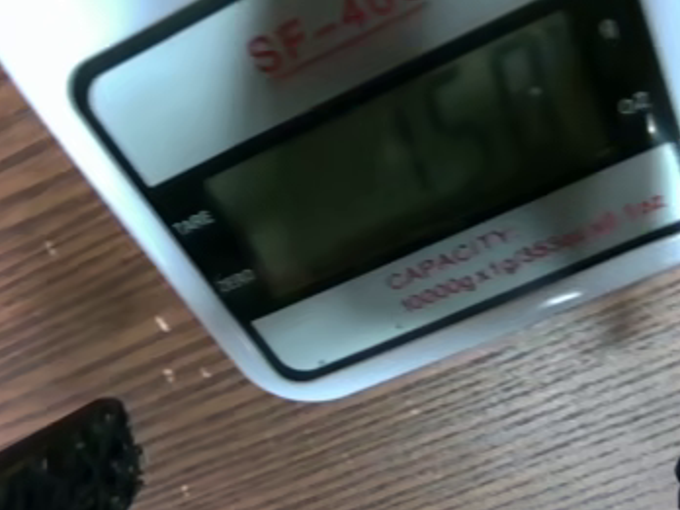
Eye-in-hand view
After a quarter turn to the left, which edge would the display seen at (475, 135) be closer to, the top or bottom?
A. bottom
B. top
B
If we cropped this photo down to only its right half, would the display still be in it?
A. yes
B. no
A
